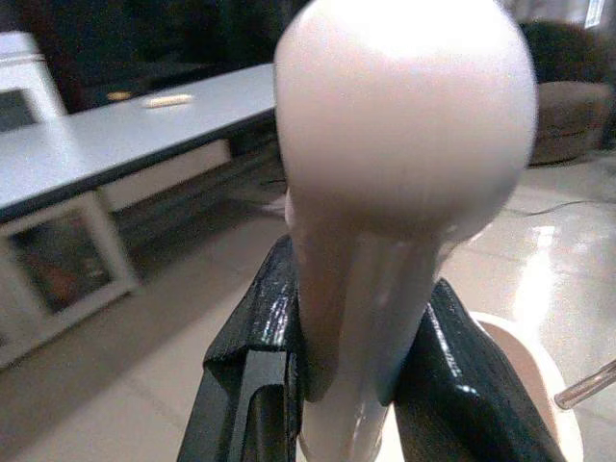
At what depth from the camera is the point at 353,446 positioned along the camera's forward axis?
0.09 metres

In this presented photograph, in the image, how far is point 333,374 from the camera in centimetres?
6.8

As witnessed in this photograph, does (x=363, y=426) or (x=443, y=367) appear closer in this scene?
(x=443, y=367)

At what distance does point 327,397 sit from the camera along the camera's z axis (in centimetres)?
7.4

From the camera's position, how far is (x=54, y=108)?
1.06 m

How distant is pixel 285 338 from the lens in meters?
0.06

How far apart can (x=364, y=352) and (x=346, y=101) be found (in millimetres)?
38

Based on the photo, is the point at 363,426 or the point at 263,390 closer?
the point at 263,390

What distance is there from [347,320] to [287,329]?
0.01 meters

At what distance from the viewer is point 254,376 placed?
58 mm

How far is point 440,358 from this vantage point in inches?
2.32

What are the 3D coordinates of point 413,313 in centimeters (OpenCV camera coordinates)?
(1.5, 1.2, 5.9)

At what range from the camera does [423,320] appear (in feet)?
0.21

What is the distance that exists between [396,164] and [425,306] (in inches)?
0.91

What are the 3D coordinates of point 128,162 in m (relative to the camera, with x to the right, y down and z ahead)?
(-0.300, -0.114, 0.644)

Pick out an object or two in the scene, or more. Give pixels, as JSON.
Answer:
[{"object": "broom handle", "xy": [385, 192]}]
